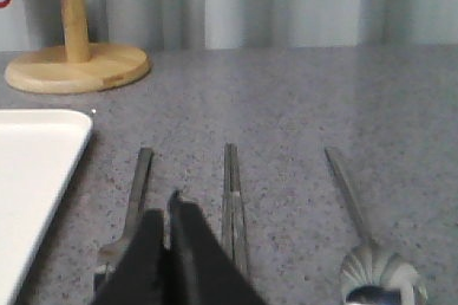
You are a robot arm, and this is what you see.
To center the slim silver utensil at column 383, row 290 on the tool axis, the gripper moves 9.4 cm to the right and 10.1 cm down.
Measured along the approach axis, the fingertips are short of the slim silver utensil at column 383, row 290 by 11.3 cm.
